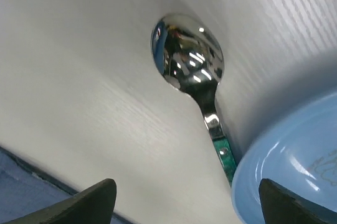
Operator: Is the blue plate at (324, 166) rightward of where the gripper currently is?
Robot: yep
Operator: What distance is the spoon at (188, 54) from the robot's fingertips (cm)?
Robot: around 7.5 cm
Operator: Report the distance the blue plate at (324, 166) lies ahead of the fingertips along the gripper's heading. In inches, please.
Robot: around 1.8 in
